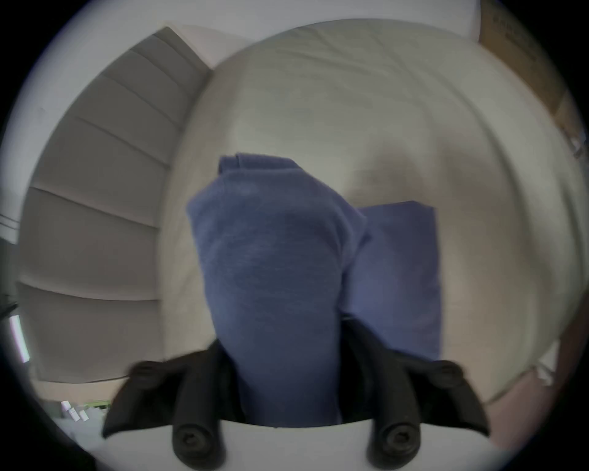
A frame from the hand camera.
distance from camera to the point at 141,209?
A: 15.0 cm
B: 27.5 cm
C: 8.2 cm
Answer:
B: 27.5 cm
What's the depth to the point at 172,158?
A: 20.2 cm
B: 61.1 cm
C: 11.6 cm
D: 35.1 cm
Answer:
D: 35.1 cm
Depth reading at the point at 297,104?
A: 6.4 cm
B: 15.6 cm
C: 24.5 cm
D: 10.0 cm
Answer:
C: 24.5 cm
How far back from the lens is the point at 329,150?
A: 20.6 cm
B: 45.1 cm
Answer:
A: 20.6 cm
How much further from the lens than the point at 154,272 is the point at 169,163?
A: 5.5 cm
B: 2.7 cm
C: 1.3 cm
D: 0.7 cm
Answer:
A: 5.5 cm
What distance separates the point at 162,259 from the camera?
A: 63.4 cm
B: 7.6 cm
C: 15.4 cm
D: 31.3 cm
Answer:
D: 31.3 cm
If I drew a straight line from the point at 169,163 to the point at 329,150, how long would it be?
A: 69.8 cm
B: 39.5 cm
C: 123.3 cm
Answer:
B: 39.5 cm
